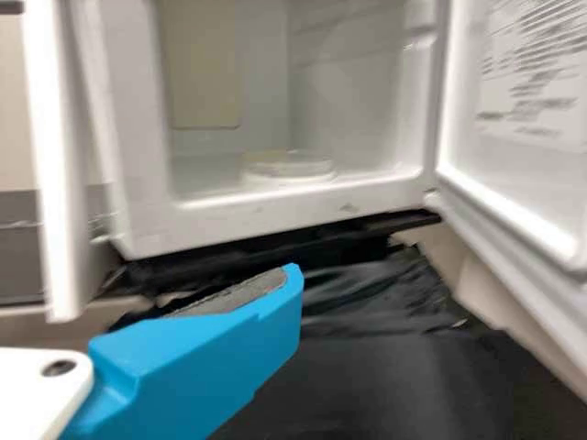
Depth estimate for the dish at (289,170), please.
41.1 cm

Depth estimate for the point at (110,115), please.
26.4 cm

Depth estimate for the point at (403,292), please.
36.0 cm

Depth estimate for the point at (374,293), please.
36.3 cm

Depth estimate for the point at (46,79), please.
29.6 cm

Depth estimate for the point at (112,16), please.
25.4 cm

